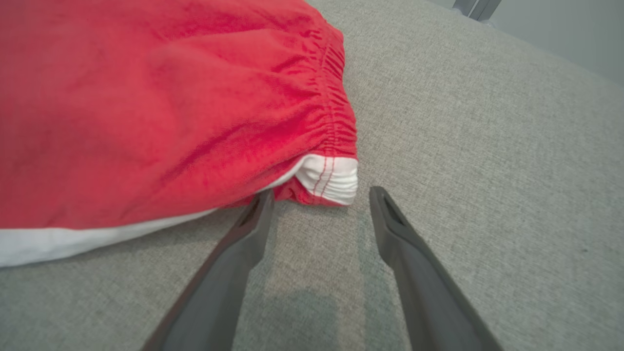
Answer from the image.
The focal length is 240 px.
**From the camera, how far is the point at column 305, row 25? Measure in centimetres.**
I'd say 12.1 cm.

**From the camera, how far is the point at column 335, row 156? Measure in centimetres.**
I'd say 10.0 cm.

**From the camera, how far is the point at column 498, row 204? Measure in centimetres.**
I'd say 13.4 cm.

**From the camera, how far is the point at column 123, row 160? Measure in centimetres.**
I'd say 9.9 cm.

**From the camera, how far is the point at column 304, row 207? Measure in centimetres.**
I'd say 12.7 cm.

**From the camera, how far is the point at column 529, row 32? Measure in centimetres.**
I'd say 42.9 cm.

